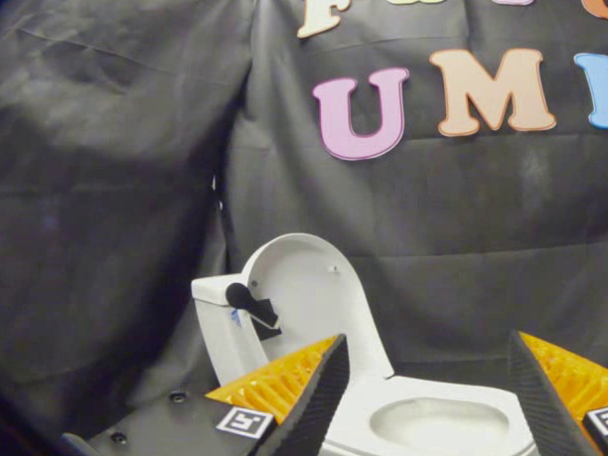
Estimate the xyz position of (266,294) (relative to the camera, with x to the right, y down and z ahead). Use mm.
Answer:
(-75, 137, 594)

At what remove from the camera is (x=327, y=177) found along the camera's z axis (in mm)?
952

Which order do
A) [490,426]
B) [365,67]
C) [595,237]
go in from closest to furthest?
[490,426] → [595,237] → [365,67]

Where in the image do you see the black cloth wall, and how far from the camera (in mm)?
[487, 239], 766 mm

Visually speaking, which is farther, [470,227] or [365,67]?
[365,67]

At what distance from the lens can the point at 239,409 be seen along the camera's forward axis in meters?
0.09

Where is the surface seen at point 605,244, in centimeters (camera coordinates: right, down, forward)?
(82.5, 7.0, 62.0)

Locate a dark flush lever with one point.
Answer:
[248, 303]

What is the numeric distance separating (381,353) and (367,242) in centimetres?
35.9

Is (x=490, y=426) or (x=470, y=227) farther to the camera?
(x=470, y=227)

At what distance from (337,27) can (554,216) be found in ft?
3.23

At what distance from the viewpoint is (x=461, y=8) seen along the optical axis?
72.5 centimetres

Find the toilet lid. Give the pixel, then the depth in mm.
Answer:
[308,289], 679 mm

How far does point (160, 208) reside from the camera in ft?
2.58

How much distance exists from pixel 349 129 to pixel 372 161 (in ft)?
0.44

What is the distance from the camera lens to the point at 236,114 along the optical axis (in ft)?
3.47

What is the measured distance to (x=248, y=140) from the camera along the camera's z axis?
1.04 meters

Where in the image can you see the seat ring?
(437, 414)

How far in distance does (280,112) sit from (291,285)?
0.66 meters

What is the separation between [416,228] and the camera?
0.85 metres

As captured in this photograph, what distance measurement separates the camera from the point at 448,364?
816mm
